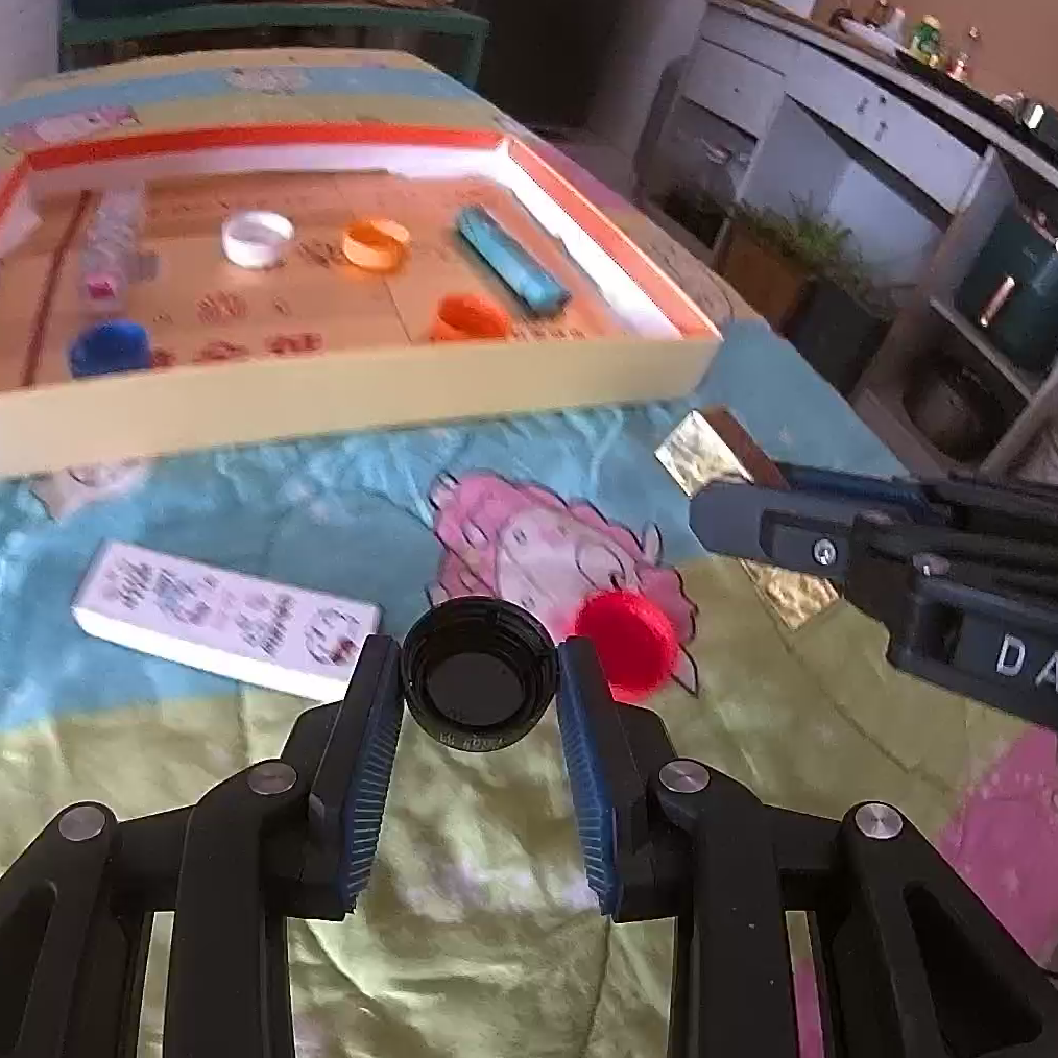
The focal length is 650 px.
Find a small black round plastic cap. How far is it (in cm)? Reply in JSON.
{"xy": [478, 687], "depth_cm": 12.0}
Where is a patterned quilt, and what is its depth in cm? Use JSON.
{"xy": [184, 525], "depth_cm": 16.7}
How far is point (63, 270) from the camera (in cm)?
22.6
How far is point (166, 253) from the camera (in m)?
0.247
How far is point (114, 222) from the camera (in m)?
0.223
